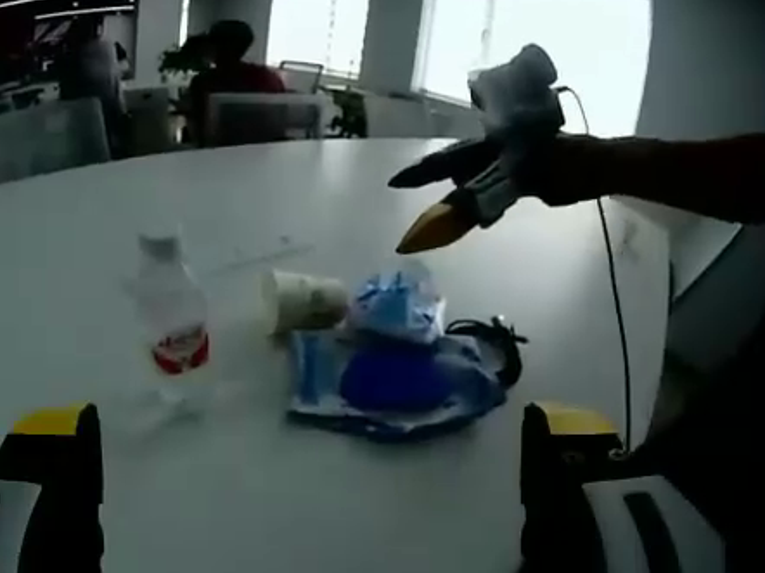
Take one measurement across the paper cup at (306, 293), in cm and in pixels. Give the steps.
Physical span ~ 6.1 cm
Edges: (304, 274), (310, 327)
Span in pixels = sqrt((310 - 304)**2 + (327 - 274)**2) = 53 px
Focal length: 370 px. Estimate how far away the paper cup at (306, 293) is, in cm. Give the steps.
Depth = focal length * physical span / span in pixels = 370 * 6.1 / 53 = 42.6 cm
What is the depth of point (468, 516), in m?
0.233
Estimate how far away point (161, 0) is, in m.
4.226
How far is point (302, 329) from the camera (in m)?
0.407
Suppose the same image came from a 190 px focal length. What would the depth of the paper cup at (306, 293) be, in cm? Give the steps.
Depth = focal length * physical span / span in pixels = 190 * 6.1 / 53 = 21.9 cm
